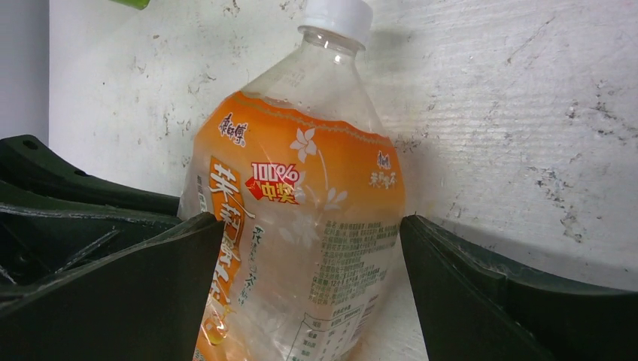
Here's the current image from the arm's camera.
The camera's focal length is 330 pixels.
Prompt: closest to cam between the point at (120, 182) and the point at (431, 49)?
Response: point at (431, 49)

Prompt: Quick one: depth of the point at (435, 47)? [mm]
Response: 154

Prompt: How far do you reckon the point at (471, 222) is from the point at (431, 49)? [mm]
Response: 84

Prompt: does the camera sit more than 90mm from the point at (471, 222)
Answer yes or no.
Response: Yes

Prompt: From the camera, how far is the point at (510, 234)? [mm]
Response: 136

Prompt: Say the depth of the point at (373, 267). [mm]
Response: 139

Prompt: What's the camera's distance to the point at (222, 245)? [mm]
Response: 144

